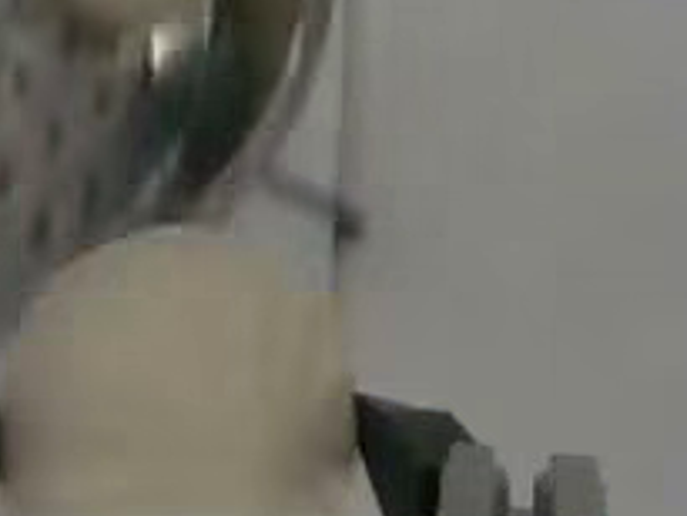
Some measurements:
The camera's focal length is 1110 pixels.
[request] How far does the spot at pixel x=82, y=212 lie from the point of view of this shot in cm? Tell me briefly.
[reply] The depth is 37.1 centimeters.
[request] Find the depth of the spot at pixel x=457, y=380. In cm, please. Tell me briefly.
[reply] I'd estimate 54.4 centimeters.
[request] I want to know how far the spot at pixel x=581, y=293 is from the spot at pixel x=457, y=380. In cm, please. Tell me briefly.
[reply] Just about 7.7 centimeters.
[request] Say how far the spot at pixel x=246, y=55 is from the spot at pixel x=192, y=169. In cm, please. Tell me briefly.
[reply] That's roughly 4.5 centimeters.
